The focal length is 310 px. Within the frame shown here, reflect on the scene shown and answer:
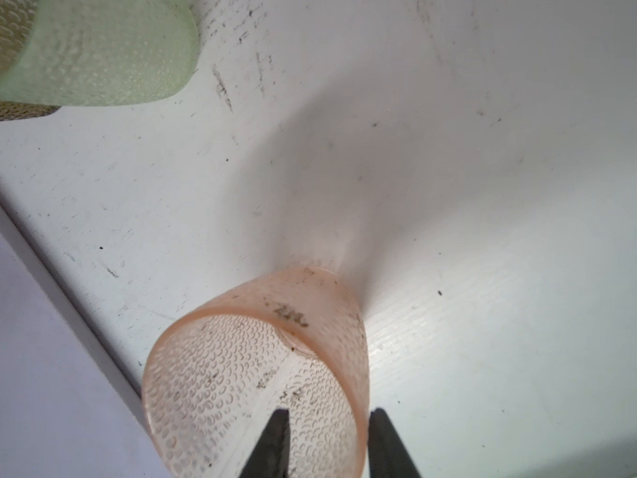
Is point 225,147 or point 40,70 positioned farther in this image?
point 225,147

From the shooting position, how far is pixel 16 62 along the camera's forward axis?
3.48 inches

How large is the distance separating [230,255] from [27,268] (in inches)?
4.95

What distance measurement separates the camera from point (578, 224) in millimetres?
129

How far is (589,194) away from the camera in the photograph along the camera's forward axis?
4.97 inches

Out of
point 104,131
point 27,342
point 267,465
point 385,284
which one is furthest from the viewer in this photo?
point 27,342

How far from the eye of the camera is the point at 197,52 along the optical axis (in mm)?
155

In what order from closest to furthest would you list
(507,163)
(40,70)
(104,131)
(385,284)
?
(40,70), (507,163), (385,284), (104,131)

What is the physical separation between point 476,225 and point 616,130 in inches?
2.36

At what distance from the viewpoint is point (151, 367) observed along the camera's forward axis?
94 mm

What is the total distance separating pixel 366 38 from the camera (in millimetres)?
136

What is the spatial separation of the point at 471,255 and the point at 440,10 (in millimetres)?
97

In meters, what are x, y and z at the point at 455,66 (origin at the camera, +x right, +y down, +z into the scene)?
(0.057, -0.067, 0.130)

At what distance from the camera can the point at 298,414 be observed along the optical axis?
13.2cm

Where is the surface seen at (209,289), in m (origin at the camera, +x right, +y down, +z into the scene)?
(-0.062, 0.027, 0.180)

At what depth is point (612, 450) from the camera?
145 mm

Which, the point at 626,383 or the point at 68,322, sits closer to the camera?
the point at 626,383

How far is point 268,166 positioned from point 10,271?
0.193 meters

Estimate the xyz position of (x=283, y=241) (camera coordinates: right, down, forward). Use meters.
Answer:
(-0.018, 0.001, 0.163)

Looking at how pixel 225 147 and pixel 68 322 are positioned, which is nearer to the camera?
pixel 225 147

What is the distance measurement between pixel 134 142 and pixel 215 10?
0.075m

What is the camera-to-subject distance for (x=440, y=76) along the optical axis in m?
0.132
